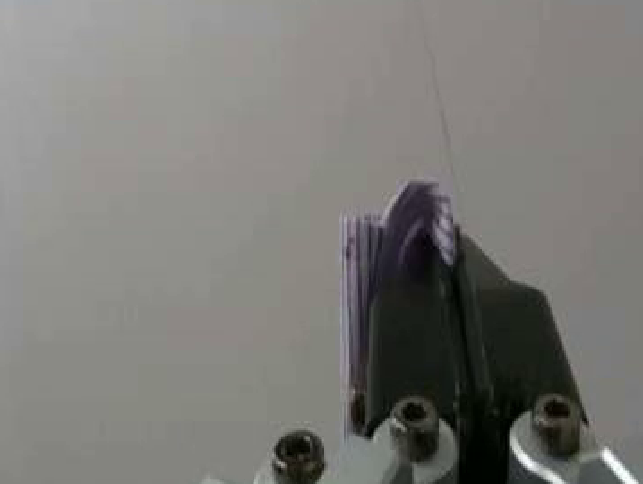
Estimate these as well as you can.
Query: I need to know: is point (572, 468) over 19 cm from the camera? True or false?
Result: false
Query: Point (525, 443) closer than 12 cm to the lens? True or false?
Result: true
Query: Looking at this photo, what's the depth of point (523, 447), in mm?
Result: 92
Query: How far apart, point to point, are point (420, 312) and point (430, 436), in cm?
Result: 3.3
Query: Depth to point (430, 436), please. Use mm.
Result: 91
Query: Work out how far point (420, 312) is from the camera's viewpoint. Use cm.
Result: 12.2
